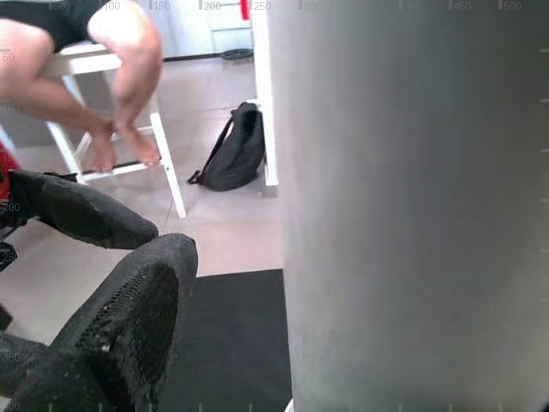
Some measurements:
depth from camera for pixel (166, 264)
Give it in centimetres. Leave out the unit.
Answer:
8.0
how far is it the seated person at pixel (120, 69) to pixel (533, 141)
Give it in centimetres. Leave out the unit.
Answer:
107.8
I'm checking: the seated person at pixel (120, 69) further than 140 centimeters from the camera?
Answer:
nope
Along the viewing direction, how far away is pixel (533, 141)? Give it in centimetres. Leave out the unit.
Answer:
4.8
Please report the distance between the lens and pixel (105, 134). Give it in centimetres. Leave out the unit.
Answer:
110.1
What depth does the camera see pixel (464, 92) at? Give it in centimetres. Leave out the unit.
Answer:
4.7
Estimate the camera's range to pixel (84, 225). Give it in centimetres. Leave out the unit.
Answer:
16.6
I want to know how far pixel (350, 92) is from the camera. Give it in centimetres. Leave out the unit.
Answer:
5.2
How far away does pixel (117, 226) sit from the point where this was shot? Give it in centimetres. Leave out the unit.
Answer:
15.7
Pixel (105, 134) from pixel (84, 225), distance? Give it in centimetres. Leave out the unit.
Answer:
106.3
